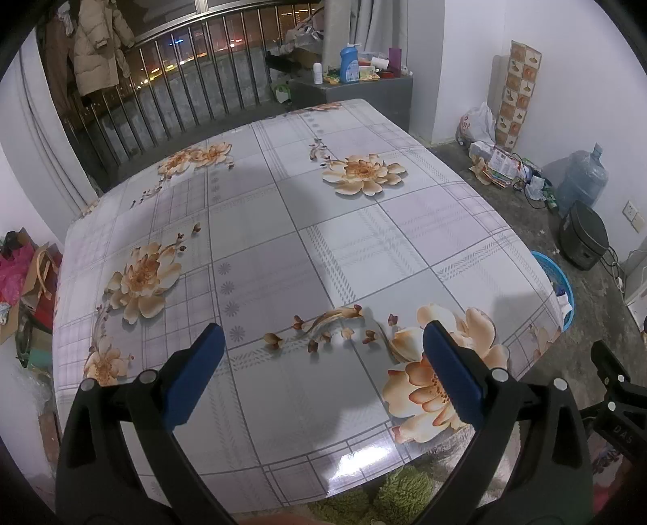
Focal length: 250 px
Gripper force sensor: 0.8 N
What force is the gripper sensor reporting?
The gripper sensor is reporting 0.8 N.
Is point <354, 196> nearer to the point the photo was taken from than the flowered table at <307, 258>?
No.
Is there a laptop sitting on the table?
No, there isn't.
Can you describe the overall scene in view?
A table with a pale checked, flower-patterned cover fills most of the view, with dark gripper arms and blue pads in the foreground. Around it is a cluttered room with white walls, a metal railing, hanging coats, and various containers and bags on the floor.
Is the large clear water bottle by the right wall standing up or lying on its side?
It is standing roughly upright.
